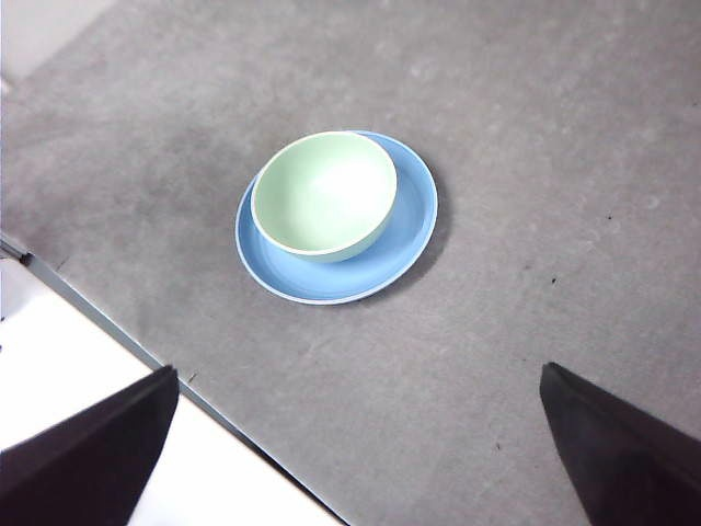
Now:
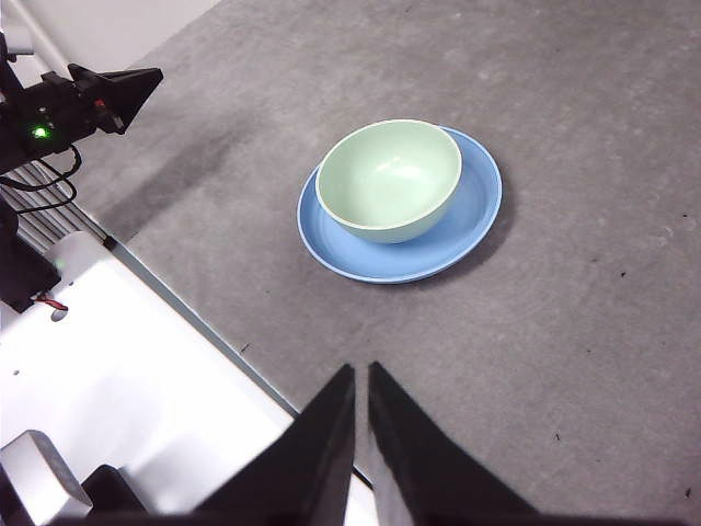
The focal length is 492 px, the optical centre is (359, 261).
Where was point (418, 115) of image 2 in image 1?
[353, 118]
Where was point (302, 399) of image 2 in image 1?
[255, 426]
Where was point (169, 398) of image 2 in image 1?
hidden
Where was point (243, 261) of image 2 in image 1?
[184, 284]
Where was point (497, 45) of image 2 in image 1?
[428, 37]
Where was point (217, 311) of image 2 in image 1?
[161, 341]
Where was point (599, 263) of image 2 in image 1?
[531, 270]
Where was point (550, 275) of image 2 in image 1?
[487, 285]
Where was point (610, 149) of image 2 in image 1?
[540, 150]
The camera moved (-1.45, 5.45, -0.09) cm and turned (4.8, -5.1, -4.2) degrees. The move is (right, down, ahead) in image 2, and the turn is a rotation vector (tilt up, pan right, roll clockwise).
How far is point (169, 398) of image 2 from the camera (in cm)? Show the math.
In image 1: hidden, so can't triangulate
Depth: about 43.7 cm
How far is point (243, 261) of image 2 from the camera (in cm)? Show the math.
In image 1: (184, 284)
Lens distortion: small
Corrected for the turn = (184, 284) rotated by (-4.8, 5.1, 4.2) degrees = (228, 313)
Parallax in y = 313 - 261 = 52 px
Pixels from centre = 313 - 261 = 52 px
Depth = (focal length * move down - pixels from centre * move ahead) / parallax = (492 * 5.45 - 52 * (-0.09)) / 52 = (2681.4 - (-4.68)) / 52 = 2686.08 / 52 = 51.7 cm
